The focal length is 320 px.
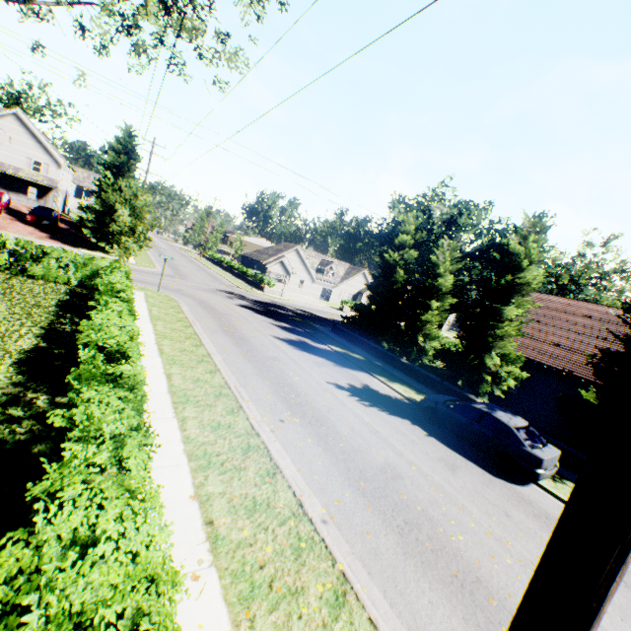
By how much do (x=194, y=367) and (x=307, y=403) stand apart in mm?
4196

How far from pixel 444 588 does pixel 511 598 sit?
1.37 meters

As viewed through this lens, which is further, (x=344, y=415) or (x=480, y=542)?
(x=344, y=415)

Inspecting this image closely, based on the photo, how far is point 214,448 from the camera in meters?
7.18

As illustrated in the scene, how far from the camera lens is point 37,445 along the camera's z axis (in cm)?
588

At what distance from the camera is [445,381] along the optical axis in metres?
18.4

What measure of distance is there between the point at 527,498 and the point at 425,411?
439cm

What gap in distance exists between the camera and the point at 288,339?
19812mm

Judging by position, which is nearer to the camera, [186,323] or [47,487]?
[47,487]

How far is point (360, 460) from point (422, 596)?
3559mm

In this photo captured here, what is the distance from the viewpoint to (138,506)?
171 inches

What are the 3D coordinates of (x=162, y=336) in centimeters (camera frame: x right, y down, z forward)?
(-641, 89, 1319)

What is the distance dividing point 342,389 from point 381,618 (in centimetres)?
933

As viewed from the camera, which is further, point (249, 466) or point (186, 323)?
point (186, 323)

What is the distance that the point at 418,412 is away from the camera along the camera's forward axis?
1400cm

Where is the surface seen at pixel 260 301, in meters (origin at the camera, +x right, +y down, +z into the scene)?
(-5.58, -1.46, 32.16)

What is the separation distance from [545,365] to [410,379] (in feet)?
23.4

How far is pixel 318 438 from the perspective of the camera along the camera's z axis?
9219 millimetres

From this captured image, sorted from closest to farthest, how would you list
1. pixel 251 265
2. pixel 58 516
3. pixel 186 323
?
pixel 58 516 → pixel 186 323 → pixel 251 265

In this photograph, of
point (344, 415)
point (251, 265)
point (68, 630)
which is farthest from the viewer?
point (251, 265)

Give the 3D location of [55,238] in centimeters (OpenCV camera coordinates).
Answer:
(-2456, -732, 2983)

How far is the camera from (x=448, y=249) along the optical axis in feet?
68.9

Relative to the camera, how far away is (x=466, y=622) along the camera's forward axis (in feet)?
16.5
